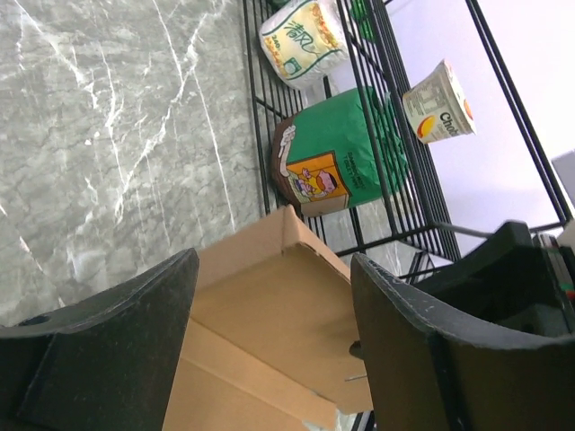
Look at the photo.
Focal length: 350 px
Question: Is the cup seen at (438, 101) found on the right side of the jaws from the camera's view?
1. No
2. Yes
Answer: 2

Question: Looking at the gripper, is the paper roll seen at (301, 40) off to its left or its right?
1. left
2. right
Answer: 2

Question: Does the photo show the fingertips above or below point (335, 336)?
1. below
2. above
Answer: 2

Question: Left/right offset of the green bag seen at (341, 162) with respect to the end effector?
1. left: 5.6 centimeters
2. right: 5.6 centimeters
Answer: 2

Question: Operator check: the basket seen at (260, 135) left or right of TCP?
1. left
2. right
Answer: 1

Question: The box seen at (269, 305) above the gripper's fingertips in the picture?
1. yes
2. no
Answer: 2

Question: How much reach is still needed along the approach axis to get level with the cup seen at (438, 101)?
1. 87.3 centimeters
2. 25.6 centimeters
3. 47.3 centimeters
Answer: 2

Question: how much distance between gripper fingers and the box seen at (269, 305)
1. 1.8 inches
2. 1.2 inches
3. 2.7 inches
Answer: 3

